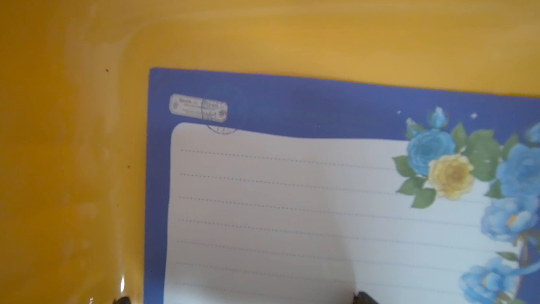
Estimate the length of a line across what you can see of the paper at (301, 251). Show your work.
True size ≈ 13.1 cm
Opposite edges: (167, 246), (487, 260)
Apparent size = sqrt((487 - 167)^2 + (260 - 246)^2) = 320 px
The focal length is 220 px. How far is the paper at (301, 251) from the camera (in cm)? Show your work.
Depth = focal length * true size / apparent size = 220 * 13.1 / 320 = 9.0 cm
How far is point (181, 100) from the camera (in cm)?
8.8
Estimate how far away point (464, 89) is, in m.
0.079
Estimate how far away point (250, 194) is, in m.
0.091
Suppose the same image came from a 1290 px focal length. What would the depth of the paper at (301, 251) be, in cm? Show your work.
Depth = focal length * true size / apparent size = 1290 * 13.1 / 320 = 52.8 cm
